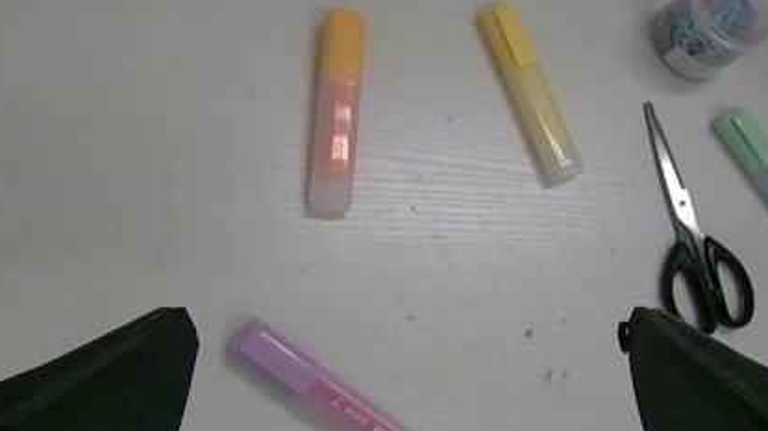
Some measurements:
- To get the yellow highlighter at column 500, row 21 farther from the gripper, should someone slide it left or right in the camera image?
A: left
B: right
- B
- Suppose the frame were flipped horizontally; would the green highlighter at column 739, row 130 then be leftward of the yellow highlighter at column 500, row 21?
A: no
B: yes
- B
- If the photo is cropped starting at the lower edge, would the black-handled scissors be removed before the yellow highlighter at column 500, row 21?
A: yes
B: no
- A
